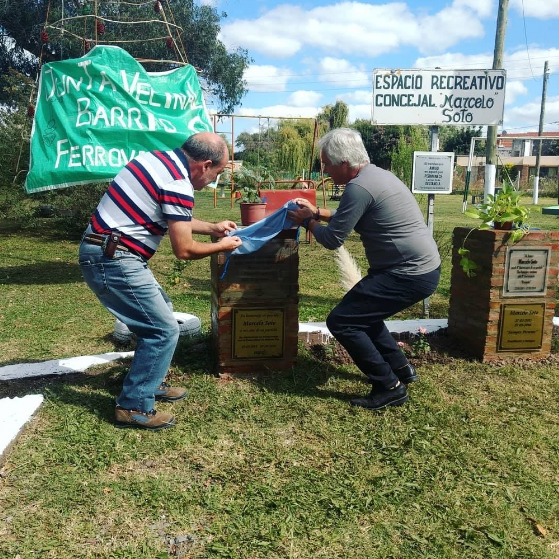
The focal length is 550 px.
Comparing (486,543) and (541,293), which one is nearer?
(486,543)

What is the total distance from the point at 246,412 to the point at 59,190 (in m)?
10.3

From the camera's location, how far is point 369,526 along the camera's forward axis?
2.61m

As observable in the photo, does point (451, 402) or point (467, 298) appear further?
point (467, 298)

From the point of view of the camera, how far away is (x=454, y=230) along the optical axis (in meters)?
5.04

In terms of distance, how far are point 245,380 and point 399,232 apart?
164 cm

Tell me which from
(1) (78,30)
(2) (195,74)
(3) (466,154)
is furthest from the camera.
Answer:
(3) (466,154)

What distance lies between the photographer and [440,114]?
225 inches

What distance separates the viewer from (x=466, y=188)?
18747mm

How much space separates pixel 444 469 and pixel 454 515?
0.41m

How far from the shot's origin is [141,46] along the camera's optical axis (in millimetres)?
17565

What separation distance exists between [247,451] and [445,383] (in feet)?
5.89

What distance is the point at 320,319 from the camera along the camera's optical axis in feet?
20.8

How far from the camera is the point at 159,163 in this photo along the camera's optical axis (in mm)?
3219

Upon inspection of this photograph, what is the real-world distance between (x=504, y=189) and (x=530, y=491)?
254 centimetres

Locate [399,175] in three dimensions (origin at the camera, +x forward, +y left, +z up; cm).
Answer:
(1254, -274, 237)

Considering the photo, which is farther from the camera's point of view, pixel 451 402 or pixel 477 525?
pixel 451 402

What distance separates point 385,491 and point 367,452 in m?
0.40

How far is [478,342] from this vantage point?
4691 millimetres

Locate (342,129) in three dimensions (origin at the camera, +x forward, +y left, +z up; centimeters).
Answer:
(365, -42, 99)

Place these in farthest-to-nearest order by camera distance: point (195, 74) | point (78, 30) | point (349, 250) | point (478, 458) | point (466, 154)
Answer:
1. point (466, 154)
2. point (78, 30)
3. point (349, 250)
4. point (195, 74)
5. point (478, 458)

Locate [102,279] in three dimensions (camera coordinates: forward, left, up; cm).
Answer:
(327, 106, 0)

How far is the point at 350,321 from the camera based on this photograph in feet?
12.2
